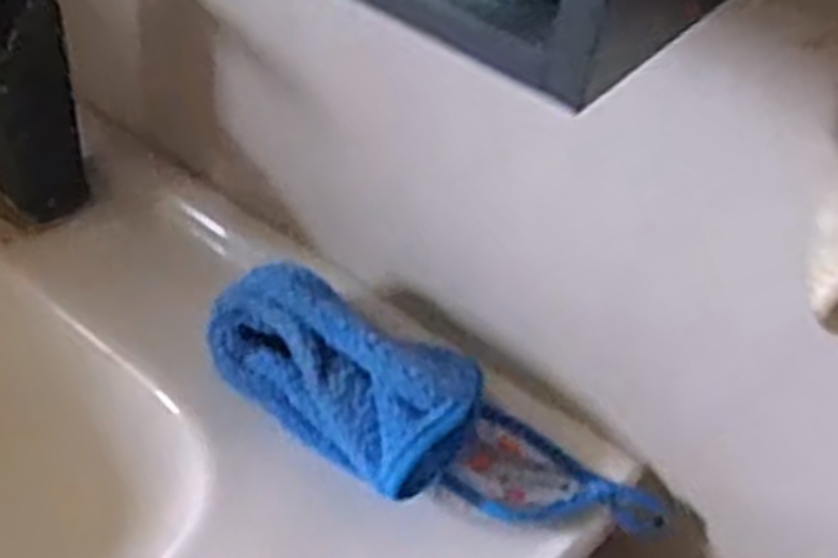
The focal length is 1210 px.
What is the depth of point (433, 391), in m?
0.61
